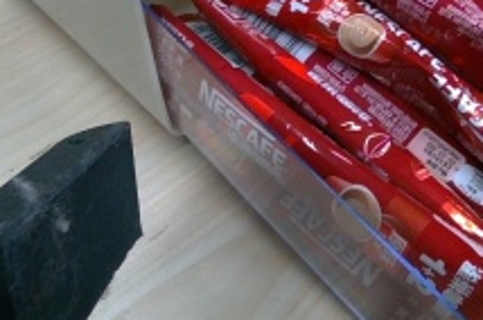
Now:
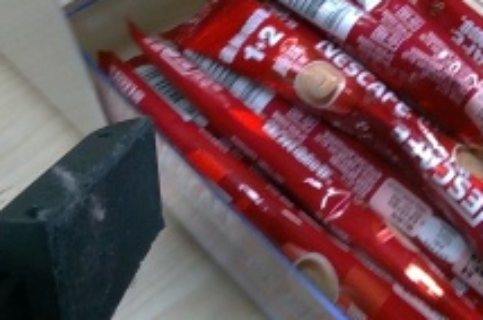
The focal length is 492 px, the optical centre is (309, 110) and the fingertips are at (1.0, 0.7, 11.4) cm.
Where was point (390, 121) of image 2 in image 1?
[428, 69]
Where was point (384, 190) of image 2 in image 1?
[420, 138]
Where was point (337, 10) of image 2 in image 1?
out of view
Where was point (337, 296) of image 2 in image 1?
[379, 223]
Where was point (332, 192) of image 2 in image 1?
[374, 134]
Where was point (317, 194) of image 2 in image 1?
[358, 136]
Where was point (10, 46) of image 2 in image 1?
[60, 11]
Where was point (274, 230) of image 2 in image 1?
[319, 164]
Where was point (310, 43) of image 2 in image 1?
[351, 0]
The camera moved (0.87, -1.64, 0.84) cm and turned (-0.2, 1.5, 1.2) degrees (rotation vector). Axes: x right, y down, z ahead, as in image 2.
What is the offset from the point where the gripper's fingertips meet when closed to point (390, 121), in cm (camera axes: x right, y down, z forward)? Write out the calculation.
Match in image 1: (428, 69)
Lens distortion: small
With the camera's turn undone = (428, 69) rotated by (0.2, -1.5, -1.2) degrees = (414, 65)
Shift in y = 65 - 121 = -56 px
Pixels from centre = 65 - 110 = -45 px
Depth = (focal length * move down - pixels from centre * move ahead) / shift = (492 * (-1.64) - (-45) * 0.84) / (-56) = (-806.88 - (-37.8)) / (-56) = -769.08 / (-56) = 13.7 cm
Right of the camera = (x - centre x) * depth / focal length = (390 - 309) * 13.7 / 492 = 2.3 cm
Down from the camera = (y - centre y) * depth / focal length = (121 - 110) * 13.7 / 492 = 0.3 cm
Offset = (right, down, depth) - fingertips = (2.3, 0.3, 13.7) - (1.0, 0.7, 11.4) = (1.3, -0.4, 2.3) cm
If I closed now, would that point be between the fingertips? no
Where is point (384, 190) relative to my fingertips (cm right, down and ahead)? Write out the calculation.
Match in image 1: (420, 138)
Lens distortion: small
With the camera's turn undone = (420, 138) rotated by (0.2, -1.5, -1.2) degrees = (407, 134)
Shift in y = 134 - 190 = -56 px
Pixels from centre = 134 - 110 = 24 px
Depth = (focal length * move down - pixels from centre * move ahead) / shift = (492 * (-1.64) - 24 * 0.84) / (-56) = (-806.88 - 20.16) / (-56) = -827.04 / (-56) = 14.8 cm
Right of the camera = (x - centre x) * depth / focal length = (384 - 309) * 14.8 / 492 = 2.3 cm
Down from the camera = (y - centre y) * depth / focal length = (190 - 110) * 14.8 / 492 = 2.4 cm
Offset = (right, down, depth) - fingertips = (2.3, 2.4, 14.8) - (1.0, 0.7, 11.4) = (1.3, 1.7, 3.4) cm
If I closed now, would that point be between the fingertips? no
